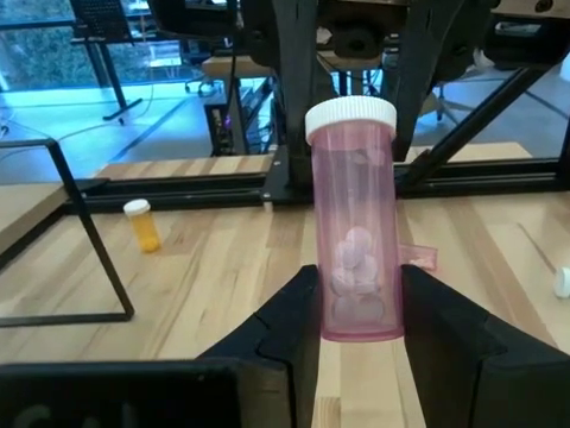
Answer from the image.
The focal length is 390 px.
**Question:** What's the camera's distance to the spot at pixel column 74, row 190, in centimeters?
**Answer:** about 31.4 centimeters

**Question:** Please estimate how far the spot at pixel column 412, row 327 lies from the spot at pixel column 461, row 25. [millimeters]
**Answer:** about 117 millimeters

